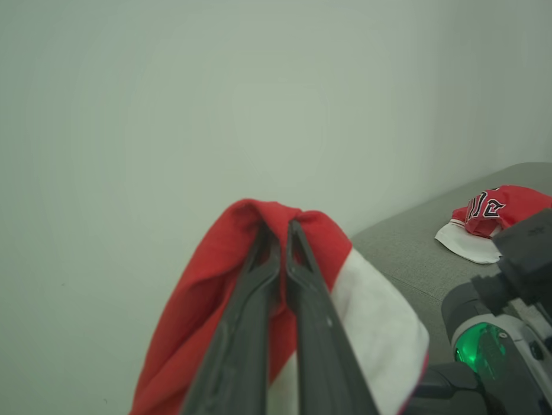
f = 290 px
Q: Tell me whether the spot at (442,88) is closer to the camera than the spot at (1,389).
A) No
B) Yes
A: A
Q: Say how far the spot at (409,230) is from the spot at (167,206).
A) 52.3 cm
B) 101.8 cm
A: A
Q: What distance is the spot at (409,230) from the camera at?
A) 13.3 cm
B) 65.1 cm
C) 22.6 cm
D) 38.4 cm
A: B
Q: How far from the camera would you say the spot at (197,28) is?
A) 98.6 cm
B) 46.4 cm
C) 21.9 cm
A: B
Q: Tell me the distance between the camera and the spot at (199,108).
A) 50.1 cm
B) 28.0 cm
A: A
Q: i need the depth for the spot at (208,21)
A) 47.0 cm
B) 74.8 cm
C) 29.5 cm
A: A
